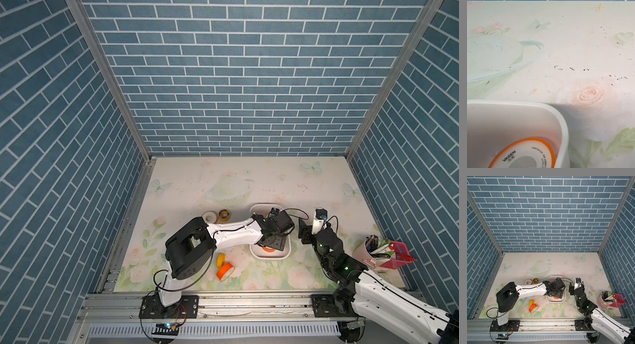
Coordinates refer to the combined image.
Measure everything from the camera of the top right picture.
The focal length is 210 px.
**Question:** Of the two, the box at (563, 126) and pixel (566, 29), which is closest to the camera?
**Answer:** Should be the box at (563, 126).

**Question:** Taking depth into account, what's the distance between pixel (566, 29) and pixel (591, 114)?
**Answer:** They're about 23.0 centimetres apart.

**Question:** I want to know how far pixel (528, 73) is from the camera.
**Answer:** The depth is 40.0 centimetres.

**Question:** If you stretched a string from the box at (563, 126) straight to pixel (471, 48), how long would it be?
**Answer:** ~33.6 centimetres

